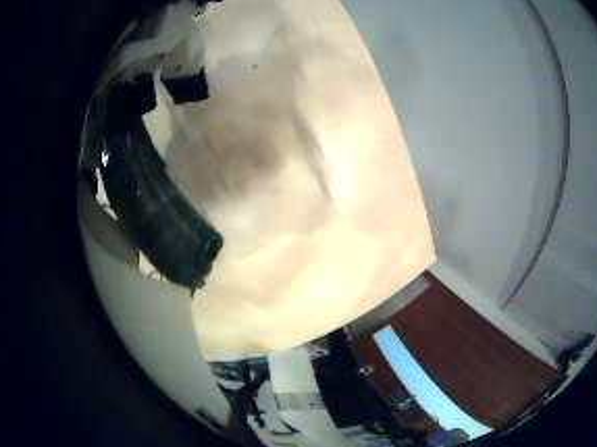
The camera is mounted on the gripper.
(1) Find the depth of pixel <271, 177>. Measure in centimetres.
Solution: 13.2cm
(2) Find the depth of pixel <317, 111>. Measure in centimetres.
Solution: 10.6cm
(3) Find the depth of pixel <248, 304>. Measure in centimetres.
Solution: 20.0cm
(4) Find the depth of pixel <286, 150>. Measure in centimetres.
Solution: 12.2cm
